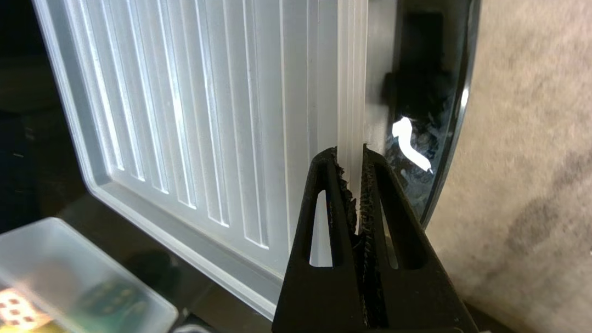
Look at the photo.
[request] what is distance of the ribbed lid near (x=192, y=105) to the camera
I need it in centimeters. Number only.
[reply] 21.3
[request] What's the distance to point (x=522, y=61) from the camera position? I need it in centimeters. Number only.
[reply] 54.0
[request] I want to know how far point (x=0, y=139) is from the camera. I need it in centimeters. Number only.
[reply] 34.5
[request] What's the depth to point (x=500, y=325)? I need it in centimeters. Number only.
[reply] 68.9
